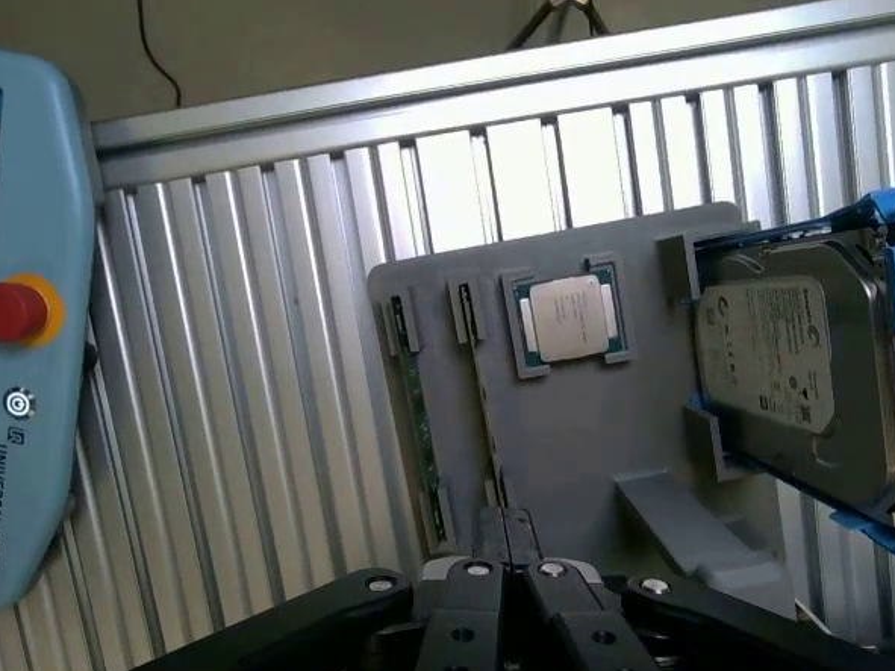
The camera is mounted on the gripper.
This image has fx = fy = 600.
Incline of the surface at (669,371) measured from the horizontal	1°
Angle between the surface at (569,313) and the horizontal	0°
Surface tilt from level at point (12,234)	1°
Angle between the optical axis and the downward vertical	4°
